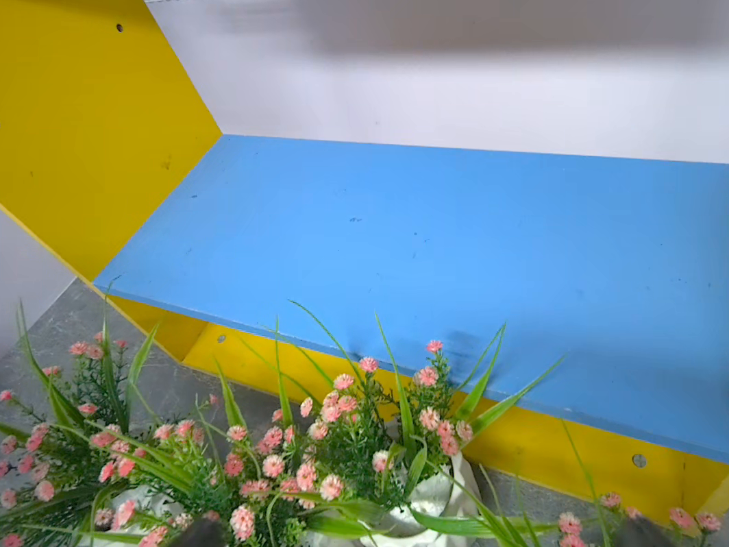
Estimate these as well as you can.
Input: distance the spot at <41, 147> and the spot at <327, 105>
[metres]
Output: Somewhere around 0.296 m.
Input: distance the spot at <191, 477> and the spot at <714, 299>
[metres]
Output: Somewhere around 0.303 m.
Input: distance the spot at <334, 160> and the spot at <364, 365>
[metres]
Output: Somewhere around 0.218 m.
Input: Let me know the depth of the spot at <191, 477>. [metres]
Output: Depth: 0.253 m.
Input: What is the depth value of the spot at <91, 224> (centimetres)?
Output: The spot at <91, 224> sits about 42.5 cm away.
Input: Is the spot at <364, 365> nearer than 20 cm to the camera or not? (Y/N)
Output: N
